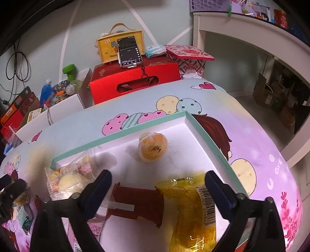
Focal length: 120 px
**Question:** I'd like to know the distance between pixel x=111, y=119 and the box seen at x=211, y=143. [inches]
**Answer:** 8.6 in

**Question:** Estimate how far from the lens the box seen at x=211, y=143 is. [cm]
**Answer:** 16.8 cm

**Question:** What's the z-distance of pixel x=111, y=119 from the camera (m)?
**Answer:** 0.261 m

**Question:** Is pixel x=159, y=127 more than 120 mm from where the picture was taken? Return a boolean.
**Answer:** true

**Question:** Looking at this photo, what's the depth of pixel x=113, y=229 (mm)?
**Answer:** 121 mm

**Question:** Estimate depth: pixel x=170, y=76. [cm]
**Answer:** 40.0 cm

